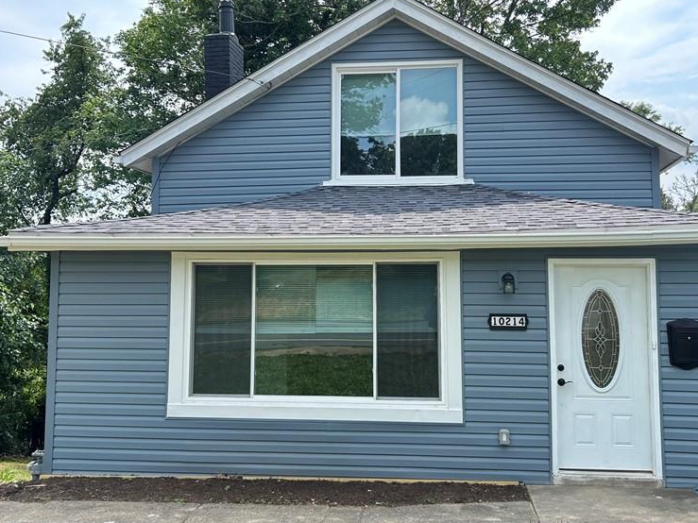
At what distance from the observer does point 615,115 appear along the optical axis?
8.31 m

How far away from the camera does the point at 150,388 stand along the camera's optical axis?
7.62 metres

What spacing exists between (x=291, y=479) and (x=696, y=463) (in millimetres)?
4118

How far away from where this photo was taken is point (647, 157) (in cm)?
847

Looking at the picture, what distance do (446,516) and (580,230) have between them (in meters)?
2.98

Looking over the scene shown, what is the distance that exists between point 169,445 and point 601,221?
17.0 feet

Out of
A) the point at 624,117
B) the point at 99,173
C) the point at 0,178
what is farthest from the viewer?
the point at 99,173

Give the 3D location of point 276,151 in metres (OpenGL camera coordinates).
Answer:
(-0.97, 1.48, -9.09)

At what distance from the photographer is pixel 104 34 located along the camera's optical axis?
74.0 feet

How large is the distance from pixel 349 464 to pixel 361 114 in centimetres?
446

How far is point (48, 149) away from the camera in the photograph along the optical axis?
2160cm

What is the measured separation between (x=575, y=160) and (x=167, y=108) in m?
15.0

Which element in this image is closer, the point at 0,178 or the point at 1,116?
the point at 0,178

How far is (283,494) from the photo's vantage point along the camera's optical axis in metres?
6.86

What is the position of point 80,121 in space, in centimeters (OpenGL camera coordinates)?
(-850, 445, -2149)

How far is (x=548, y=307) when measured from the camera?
7.17 metres

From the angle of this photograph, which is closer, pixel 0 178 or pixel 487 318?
pixel 487 318

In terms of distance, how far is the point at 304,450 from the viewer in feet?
24.3

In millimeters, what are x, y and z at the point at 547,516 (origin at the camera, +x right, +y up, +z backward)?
(1686, -2165, -5895)

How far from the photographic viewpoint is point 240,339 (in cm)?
764

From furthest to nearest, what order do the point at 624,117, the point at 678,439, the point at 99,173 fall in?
the point at 99,173 > the point at 624,117 > the point at 678,439

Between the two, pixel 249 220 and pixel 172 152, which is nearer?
pixel 249 220

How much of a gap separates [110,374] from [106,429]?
0.59 meters
